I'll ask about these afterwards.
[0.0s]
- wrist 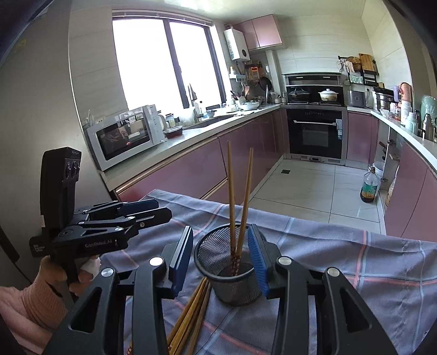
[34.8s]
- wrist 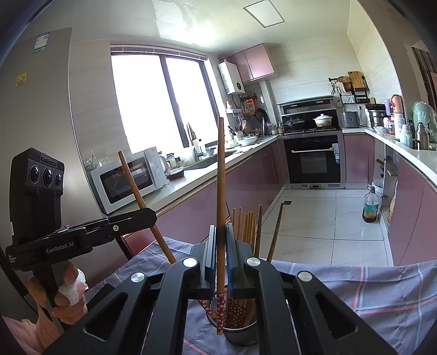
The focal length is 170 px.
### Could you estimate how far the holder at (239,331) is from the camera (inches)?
Roughly 5.9 inches.

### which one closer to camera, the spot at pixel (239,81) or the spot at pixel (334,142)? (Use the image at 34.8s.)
The spot at pixel (334,142).

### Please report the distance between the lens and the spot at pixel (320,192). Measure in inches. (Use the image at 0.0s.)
Roughly 58.8 inches.

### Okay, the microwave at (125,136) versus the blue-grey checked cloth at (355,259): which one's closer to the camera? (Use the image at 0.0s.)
The blue-grey checked cloth.

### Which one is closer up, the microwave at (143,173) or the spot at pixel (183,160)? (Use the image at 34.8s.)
The microwave at (143,173).

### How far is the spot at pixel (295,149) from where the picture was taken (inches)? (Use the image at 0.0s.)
Roughly 83.9 inches.

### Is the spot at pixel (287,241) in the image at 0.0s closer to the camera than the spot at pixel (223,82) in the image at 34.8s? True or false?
True.

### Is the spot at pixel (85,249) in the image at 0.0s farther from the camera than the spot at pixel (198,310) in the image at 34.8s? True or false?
False.

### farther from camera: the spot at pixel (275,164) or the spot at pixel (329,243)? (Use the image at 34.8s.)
The spot at pixel (275,164).

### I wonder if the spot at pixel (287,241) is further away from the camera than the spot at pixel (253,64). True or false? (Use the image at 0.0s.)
False.

